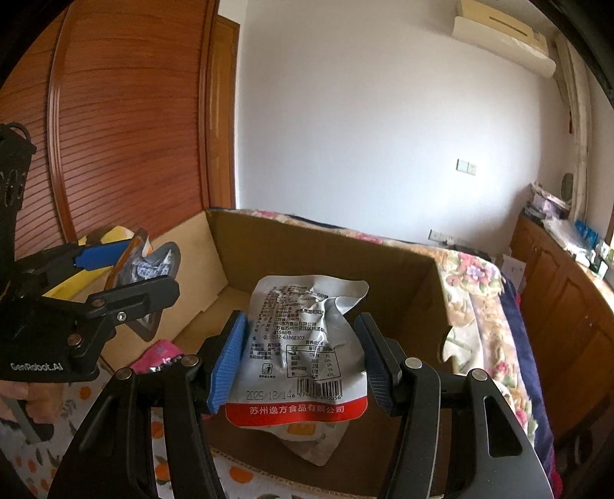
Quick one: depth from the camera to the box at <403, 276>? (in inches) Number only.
9.8

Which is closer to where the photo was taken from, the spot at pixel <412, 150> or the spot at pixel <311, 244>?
spot at pixel <311, 244>

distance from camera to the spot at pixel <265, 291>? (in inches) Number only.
5.1

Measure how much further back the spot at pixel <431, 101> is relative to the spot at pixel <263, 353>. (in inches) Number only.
44.6

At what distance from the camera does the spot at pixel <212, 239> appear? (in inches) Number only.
12.8

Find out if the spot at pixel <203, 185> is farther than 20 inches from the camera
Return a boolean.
True

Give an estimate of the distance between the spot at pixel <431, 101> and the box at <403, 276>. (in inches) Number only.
66.4

